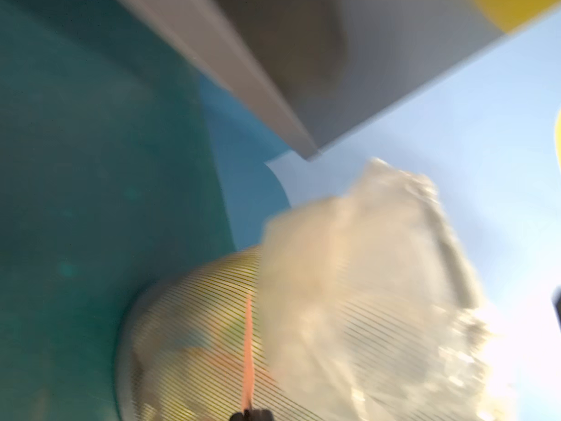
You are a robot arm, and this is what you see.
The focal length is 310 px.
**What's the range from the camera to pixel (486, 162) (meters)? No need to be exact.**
0.50 m.

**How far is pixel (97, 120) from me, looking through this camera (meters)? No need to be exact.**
0.30 m.

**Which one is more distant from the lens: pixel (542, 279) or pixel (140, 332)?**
Pixel (542, 279).

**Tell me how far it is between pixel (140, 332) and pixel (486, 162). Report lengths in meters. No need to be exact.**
0.52 m.

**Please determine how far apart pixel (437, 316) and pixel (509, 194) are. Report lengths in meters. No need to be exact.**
0.44 m.

